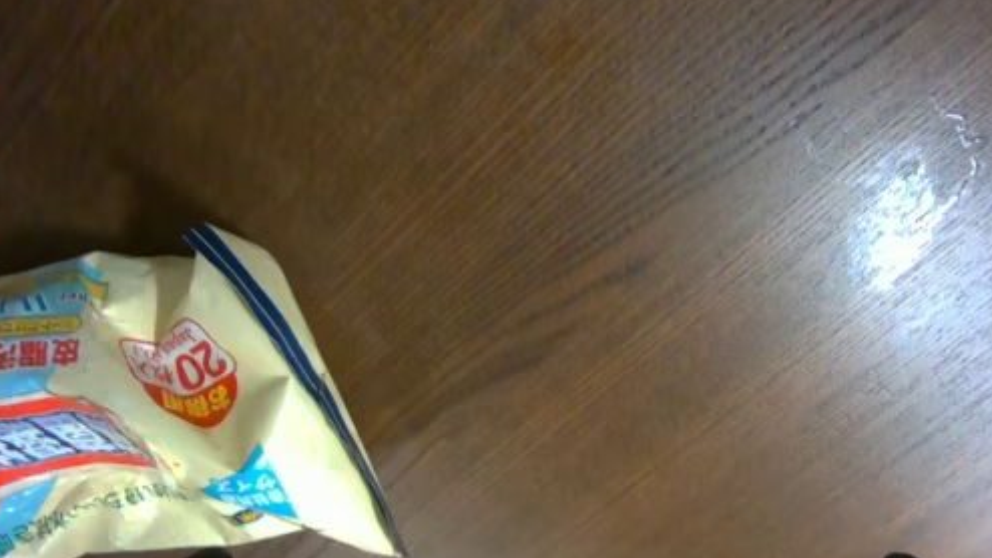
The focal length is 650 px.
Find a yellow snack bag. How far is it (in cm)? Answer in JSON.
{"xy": [137, 428], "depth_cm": 18.9}
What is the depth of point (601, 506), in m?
0.283
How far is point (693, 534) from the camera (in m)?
0.295
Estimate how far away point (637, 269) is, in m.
0.236
